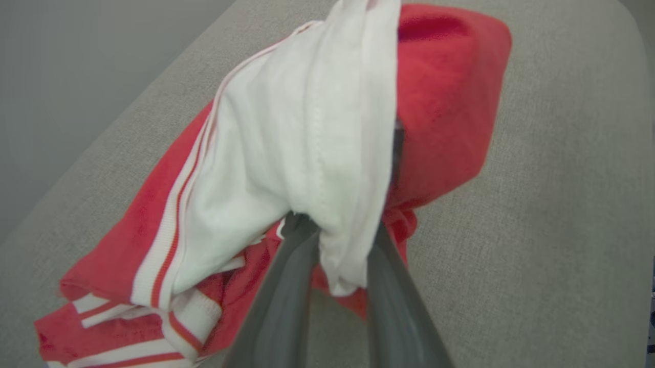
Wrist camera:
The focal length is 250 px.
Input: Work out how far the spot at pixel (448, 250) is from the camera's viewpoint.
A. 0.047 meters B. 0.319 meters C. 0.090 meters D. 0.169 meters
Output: D
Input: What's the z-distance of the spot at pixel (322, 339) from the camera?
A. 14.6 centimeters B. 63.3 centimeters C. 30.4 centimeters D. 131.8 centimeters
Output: A
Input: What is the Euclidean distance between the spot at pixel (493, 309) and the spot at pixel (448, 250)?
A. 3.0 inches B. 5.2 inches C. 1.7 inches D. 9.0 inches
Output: C
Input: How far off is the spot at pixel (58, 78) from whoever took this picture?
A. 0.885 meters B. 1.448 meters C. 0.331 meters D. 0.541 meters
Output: C
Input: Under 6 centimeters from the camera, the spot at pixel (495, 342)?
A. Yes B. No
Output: B
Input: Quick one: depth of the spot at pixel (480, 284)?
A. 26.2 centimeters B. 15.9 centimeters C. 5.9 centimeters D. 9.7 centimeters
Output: B
